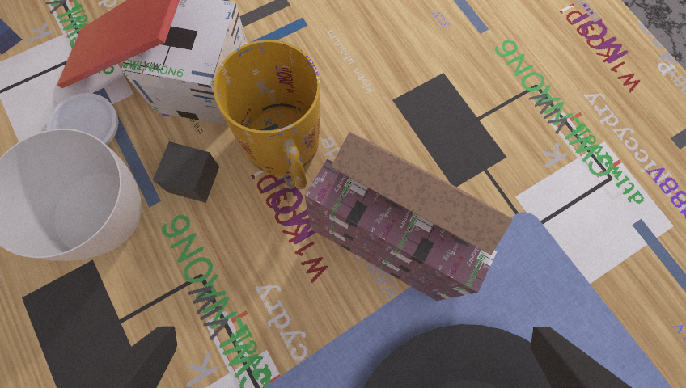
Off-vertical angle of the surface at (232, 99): 1°
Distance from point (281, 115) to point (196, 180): 11.5 centimeters
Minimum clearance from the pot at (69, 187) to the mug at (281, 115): 9.3 centimeters
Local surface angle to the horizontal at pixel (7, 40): 90°
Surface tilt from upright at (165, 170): 90°
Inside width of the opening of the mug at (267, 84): 7.8 centimeters
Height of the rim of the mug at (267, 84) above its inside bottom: 10.6 centimeters
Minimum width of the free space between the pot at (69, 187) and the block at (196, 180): 1.5 centimeters
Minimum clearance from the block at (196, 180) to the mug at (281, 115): 2.7 centimeters
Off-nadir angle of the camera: 17°
